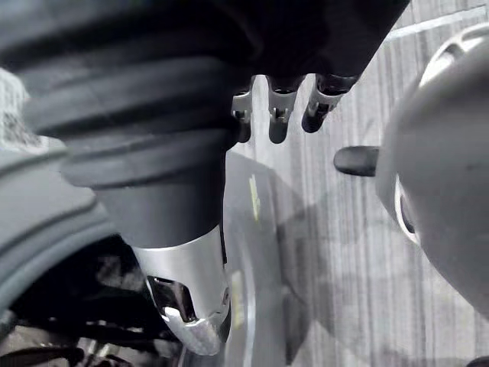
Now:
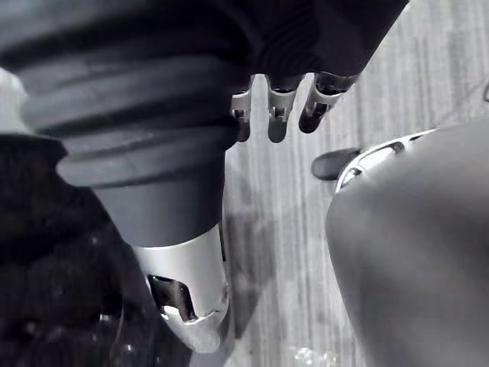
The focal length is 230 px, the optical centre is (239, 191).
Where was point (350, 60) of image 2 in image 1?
on the gripper
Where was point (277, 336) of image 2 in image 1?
[333, 365]
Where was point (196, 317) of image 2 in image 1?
on the gripper
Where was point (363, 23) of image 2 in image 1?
on the gripper
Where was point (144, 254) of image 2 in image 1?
on the gripper
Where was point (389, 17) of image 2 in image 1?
on the gripper
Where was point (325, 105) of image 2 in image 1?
on the gripper
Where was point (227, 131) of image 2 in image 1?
on the gripper
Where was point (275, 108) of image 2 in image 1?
on the gripper
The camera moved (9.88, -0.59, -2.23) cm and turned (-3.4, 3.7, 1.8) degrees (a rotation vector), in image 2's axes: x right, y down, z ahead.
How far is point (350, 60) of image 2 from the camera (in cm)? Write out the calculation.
Same point in image 1: it moves with the camera, so can't triangulate
Depth by eye: about 9.0 cm
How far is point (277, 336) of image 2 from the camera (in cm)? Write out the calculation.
Same point in image 1: (333, 365)
Lens distortion: small
Corrected for the turn = (333, 365) rotated by (3.4, -3.7, -1.8) degrees = (318, 338)
Disparity in x = 318 - 277 = 41 px
Pixels from centre = 318 - 239 = 79 px
Depth = (focal length * move right - pixels from centre * move ahead) / disparity = (230 * 9.88 - 79 * (-2.23)) / 41 = (2272.4 - (-176.17)) / 41 = 2448.57 / 41 = 59.7 cm
